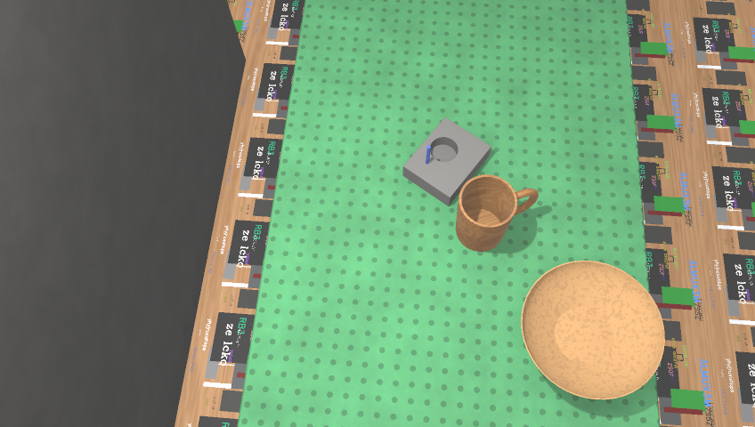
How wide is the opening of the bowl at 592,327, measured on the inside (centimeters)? 17 centimetres
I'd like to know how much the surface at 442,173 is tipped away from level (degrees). 0 degrees
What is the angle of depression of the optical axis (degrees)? 66 degrees
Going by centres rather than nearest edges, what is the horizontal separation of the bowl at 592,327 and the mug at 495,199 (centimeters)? 19 centimetres
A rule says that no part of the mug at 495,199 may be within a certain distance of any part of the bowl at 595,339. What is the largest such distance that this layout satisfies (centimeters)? 7 centimetres
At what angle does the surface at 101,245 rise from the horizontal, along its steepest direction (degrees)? 90 degrees
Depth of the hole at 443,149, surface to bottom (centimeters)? 2 centimetres
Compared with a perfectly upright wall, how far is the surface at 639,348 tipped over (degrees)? 54 degrees
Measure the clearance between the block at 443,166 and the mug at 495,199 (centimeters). 2 centimetres
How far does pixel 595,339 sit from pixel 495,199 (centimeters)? 21 centimetres
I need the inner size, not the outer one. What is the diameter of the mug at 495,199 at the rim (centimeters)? 6 centimetres
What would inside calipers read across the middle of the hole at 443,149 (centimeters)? 4 centimetres
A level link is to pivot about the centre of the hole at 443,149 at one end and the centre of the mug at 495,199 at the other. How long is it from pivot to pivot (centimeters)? 12 centimetres
